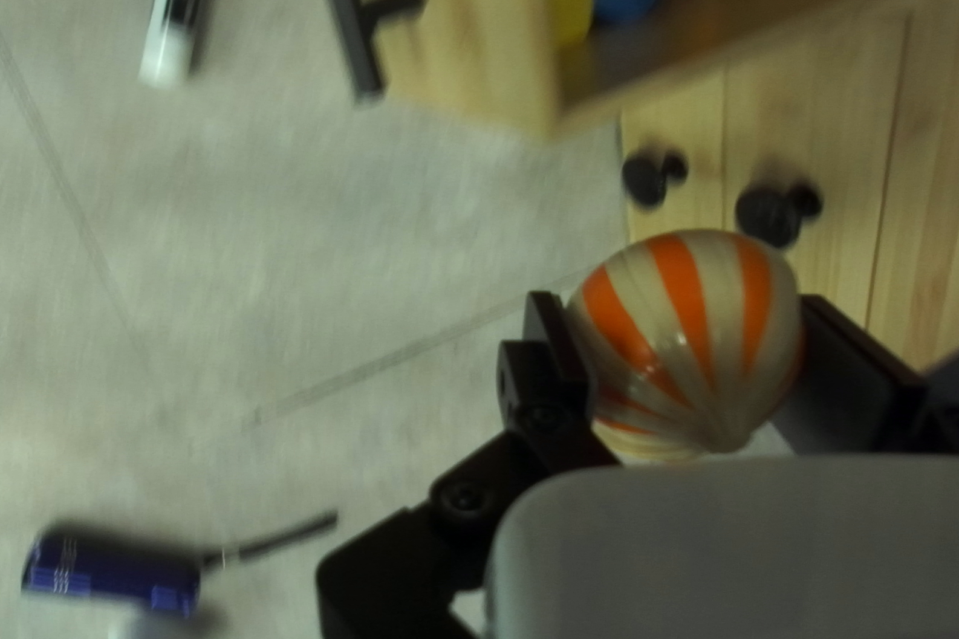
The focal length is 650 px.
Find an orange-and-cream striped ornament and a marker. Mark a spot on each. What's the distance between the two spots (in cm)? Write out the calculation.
Orange-and-cream striped ornament: at (685, 309), depth ~ 12.8 cm
Marker: at (165, 68), depth ~ 26.3 cm
Difference in the image plane ~ 18.1 cm
Depth difference = 26.3 - 12.8 = 13.5 cm
Distance = sqrt(difference in the image plane**2 + depth difference**2) = sqrt(18.1**2 + 13.5**2) = 22.6 cm
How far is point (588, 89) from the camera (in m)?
0.194
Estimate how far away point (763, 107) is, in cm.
28.2
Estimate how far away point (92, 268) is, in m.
0.297
